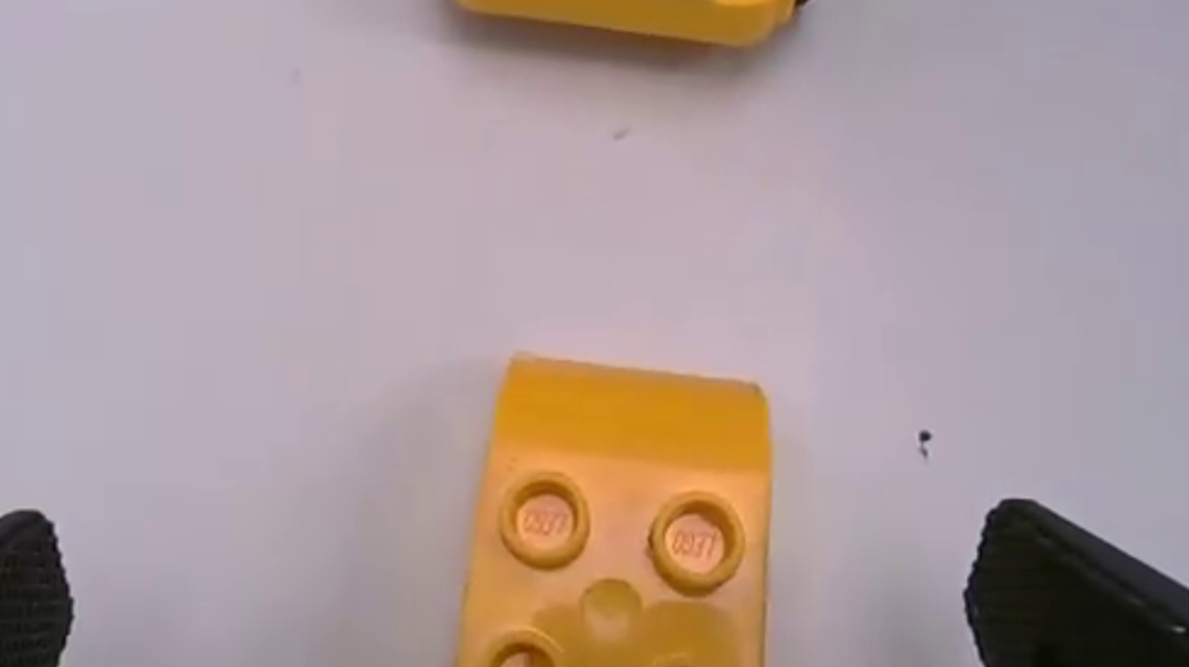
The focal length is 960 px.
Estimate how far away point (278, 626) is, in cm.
11.9
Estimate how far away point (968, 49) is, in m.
0.152
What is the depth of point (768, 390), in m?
0.129
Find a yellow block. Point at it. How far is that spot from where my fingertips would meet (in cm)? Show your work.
Where the fingertips would meet: pixel (520, 561), depth ≈ 9.5 cm
Yellow block: pixel (610, 651), depth ≈ 9.4 cm
Forward = object depth - fingertip depth = 9.4 - 9.5 = -0.1 cm
Right of the fingertips ≈ 0.9 cm
Down from the fingertips ≈ 0.9 cm
Straight-line distance = √(forward² + right² + down²) = √((-0.1)² + 0.9² + 0.9²) = 1.3 cm
